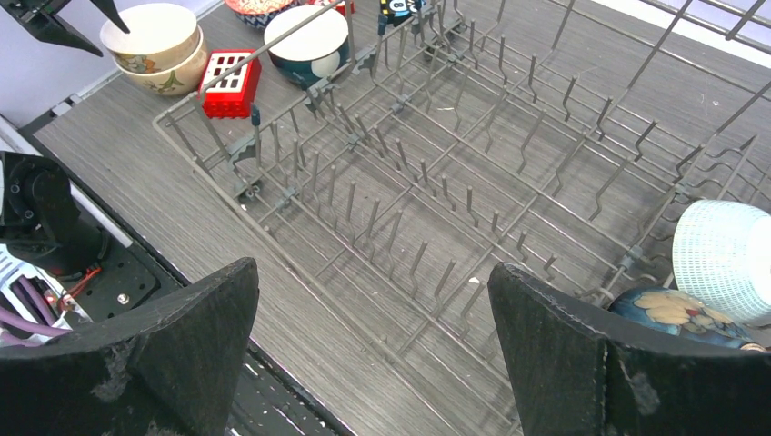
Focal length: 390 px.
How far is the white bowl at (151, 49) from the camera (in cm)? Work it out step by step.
True size ≈ 10.9 cm
Edges: (105, 47), (197, 28)
Size in pixels = √((197 − 105)² + (47 − 28)²) = 94 px
Depth = focal length × true size ÷ size in pixels = 390 × 10.9 ÷ 94 = 45.2 cm
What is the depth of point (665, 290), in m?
0.29
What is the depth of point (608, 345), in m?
0.07
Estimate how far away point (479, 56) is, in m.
0.57
